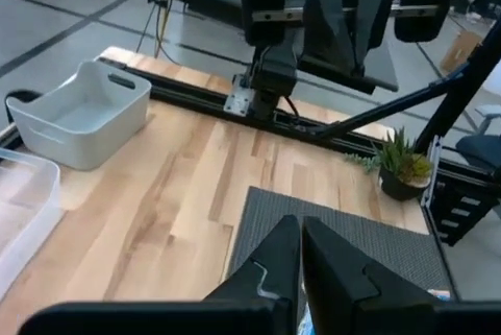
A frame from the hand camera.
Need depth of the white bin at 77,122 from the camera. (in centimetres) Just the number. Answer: 60.3
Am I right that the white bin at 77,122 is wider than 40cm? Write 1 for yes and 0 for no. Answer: 0
